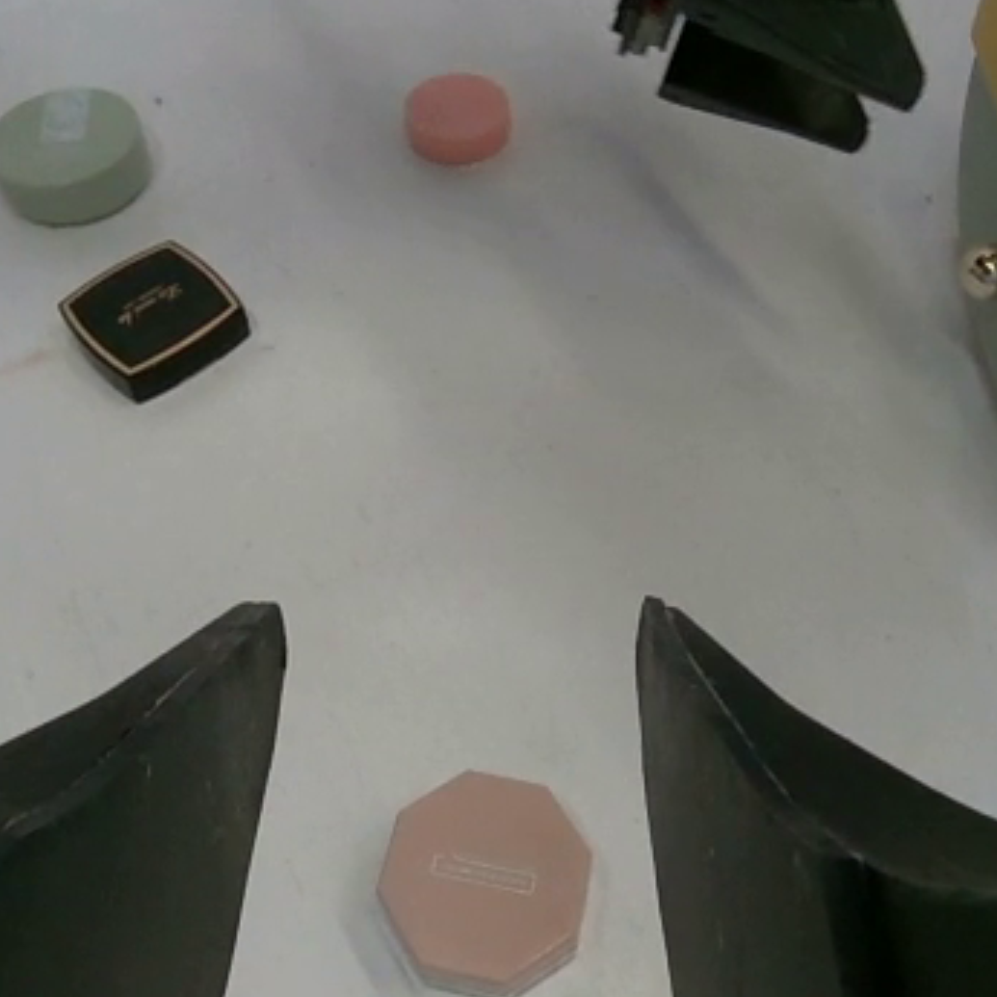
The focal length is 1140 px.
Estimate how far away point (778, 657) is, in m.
0.422
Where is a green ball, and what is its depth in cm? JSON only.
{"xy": [70, 157], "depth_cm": 54.7}
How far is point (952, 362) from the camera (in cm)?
50.0
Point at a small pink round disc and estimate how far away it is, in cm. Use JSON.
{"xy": [458, 117], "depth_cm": 58.1}
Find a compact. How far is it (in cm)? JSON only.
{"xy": [154, 322], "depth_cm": 49.6}
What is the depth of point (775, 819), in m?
0.081
